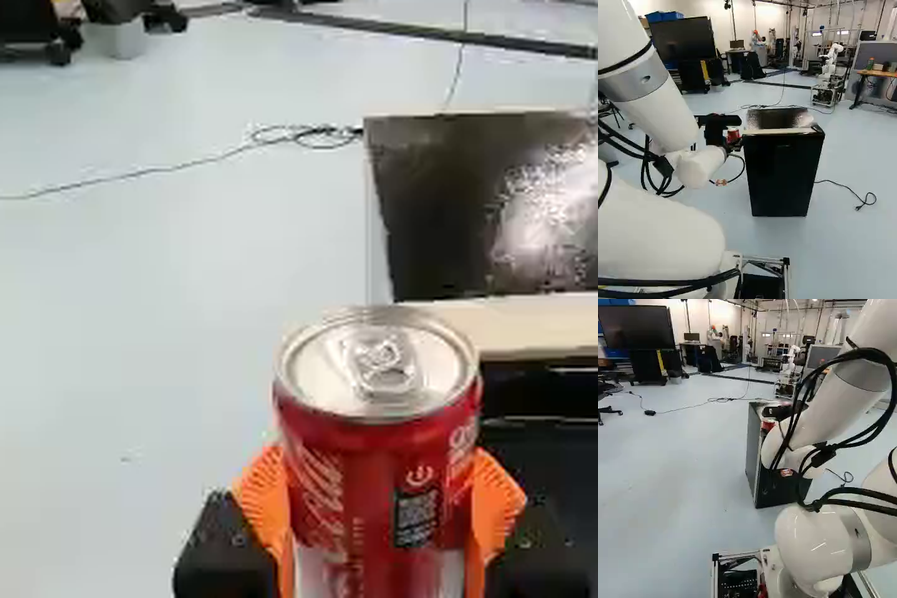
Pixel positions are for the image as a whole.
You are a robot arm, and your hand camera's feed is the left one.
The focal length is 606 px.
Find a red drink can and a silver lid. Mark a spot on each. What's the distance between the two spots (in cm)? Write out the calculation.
Red drink can: at (382, 498), depth ≈ 16.8 cm
Silver lid: at (382, 362), depth ≈ 17.4 cm
Difference in the image plane ≈ 3.8 cm
Depth difference = 17.4 - 16.8 = 0.6 cm
Straight-line distance = √(difference in the image plane² + depth difference²) = √(3.8² + 0.6²) = 3.8 cm
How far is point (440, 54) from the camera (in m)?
3.92
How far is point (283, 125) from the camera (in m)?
2.87
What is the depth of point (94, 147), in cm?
265.9
